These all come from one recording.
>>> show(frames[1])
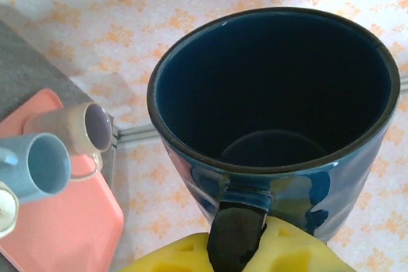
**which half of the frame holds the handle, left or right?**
left

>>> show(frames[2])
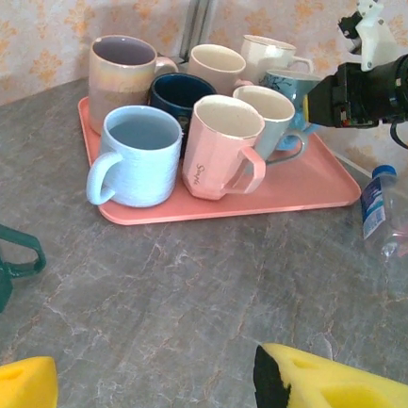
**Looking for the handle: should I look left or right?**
left

